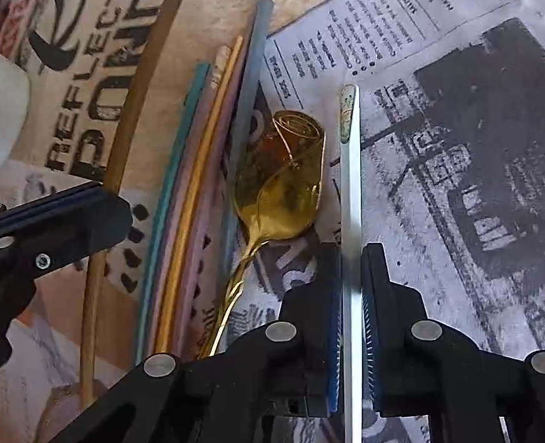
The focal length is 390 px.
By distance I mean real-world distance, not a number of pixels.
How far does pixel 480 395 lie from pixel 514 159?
0.300 ft

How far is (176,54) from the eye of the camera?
17.9cm

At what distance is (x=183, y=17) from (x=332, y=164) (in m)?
0.12

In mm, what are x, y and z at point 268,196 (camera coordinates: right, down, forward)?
(-2, -9, 137)

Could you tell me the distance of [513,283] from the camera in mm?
111

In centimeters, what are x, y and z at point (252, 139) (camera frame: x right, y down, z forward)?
(-0.9, -3.3, 15.6)

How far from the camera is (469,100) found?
0.403ft

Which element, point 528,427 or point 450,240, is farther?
point 450,240

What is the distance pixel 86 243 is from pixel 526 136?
0.16 metres

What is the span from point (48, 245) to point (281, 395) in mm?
82

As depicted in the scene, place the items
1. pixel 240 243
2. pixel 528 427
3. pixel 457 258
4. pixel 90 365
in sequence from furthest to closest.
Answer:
pixel 90 365 > pixel 240 243 > pixel 457 258 > pixel 528 427

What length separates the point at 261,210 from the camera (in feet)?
0.45

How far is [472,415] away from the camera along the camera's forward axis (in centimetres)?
5.4

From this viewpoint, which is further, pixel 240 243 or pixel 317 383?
pixel 240 243

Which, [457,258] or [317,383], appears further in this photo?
[457,258]

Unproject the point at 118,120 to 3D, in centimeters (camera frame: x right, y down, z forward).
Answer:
(-8.2, -4.9, 18.7)

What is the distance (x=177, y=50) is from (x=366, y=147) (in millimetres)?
112

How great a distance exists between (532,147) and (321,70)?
0.09m

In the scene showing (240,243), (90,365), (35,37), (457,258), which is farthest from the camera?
(35,37)

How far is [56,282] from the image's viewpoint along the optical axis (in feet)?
0.62

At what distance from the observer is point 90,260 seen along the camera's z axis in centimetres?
18.1

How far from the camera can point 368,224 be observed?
0.13 meters

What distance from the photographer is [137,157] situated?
0.583ft
